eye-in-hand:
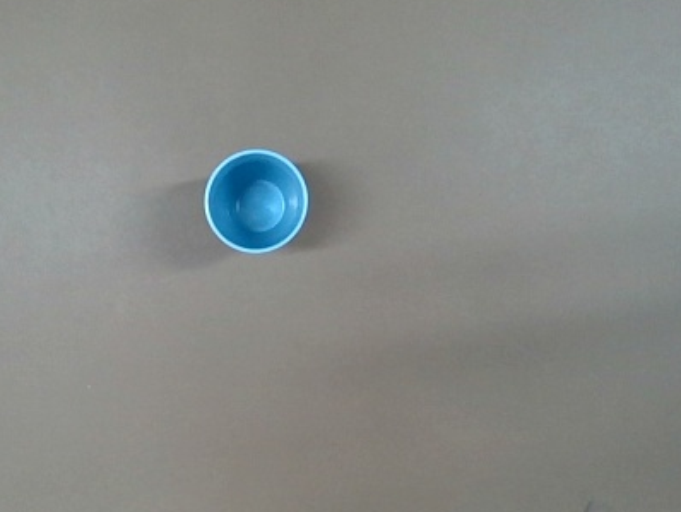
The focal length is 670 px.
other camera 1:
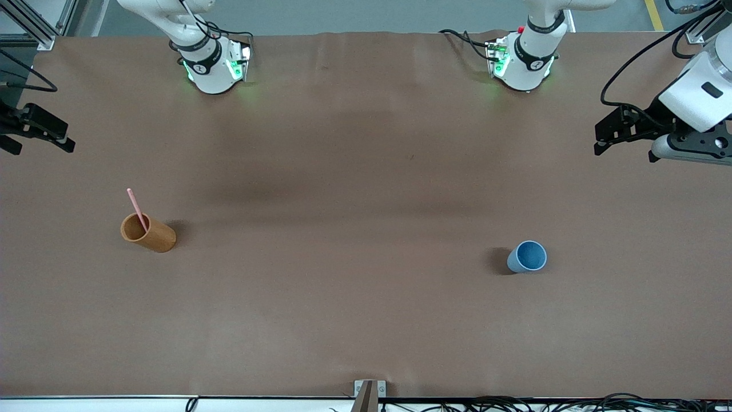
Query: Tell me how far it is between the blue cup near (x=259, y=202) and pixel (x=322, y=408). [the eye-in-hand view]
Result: Approximately 20.2 centimetres.
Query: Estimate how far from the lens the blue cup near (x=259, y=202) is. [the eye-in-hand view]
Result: 60.6 centimetres, roughly.
